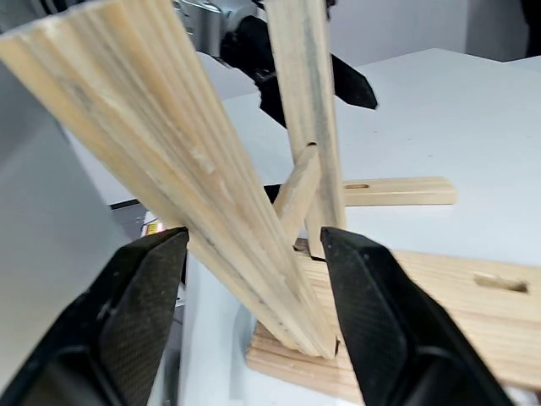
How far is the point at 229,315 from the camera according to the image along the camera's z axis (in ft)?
0.822

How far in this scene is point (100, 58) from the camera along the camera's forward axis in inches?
2.41

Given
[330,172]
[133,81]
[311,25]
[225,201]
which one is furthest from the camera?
[330,172]

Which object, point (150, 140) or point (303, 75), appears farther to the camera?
point (303, 75)

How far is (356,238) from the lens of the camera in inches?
3.31

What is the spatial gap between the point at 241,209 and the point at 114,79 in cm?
5.7

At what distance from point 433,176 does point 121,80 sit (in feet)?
1.247

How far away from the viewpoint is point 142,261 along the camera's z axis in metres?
0.067

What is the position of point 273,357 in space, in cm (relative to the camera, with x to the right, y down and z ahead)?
(0.6, 11.3, 20.8)

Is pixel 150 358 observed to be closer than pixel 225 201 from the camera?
Yes

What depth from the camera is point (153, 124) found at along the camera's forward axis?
0.236 ft

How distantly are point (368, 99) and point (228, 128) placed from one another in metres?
0.221

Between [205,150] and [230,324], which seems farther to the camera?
[230,324]

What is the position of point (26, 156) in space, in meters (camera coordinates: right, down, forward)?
(-0.125, -0.032, 0.133)

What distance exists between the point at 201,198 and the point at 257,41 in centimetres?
23.0

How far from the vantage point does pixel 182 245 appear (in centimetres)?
8.5

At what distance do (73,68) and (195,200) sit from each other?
4.6 cm

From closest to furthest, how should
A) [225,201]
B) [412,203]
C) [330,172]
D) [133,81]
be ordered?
[133,81]
[225,201]
[330,172]
[412,203]

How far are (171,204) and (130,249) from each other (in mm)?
25

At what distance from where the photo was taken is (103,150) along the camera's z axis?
0.257 feet

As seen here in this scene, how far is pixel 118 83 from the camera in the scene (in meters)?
0.065

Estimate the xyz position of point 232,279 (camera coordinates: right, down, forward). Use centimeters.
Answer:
(-1.7, 3.0, 12.6)

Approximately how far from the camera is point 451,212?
0.951 feet
